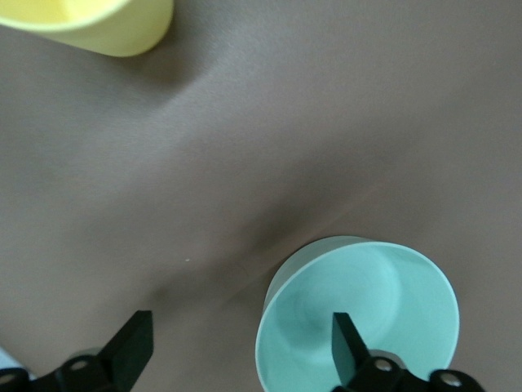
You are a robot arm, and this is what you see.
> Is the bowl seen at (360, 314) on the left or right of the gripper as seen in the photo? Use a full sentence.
Measured against the claw, the bowl seen at (360, 314) lies right.
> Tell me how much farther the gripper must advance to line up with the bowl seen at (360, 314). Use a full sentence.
The approach-axis offset between the TCP and the bowl seen at (360, 314) is 49 mm.
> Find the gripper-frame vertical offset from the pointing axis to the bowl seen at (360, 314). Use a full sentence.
The gripper's vertical error to the bowl seen at (360, 314), expressed in its own frame, is 21 mm down.
